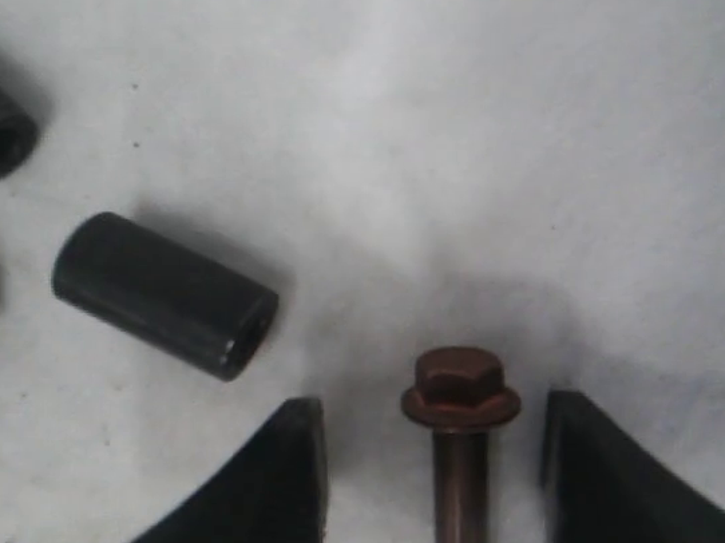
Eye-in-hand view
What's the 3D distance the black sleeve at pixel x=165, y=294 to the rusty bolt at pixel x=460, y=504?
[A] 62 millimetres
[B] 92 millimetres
A
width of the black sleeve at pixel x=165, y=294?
17 millimetres
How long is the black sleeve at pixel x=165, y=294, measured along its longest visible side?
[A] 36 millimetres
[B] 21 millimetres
A
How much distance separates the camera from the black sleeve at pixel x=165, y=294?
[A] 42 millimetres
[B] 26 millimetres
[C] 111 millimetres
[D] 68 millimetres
C
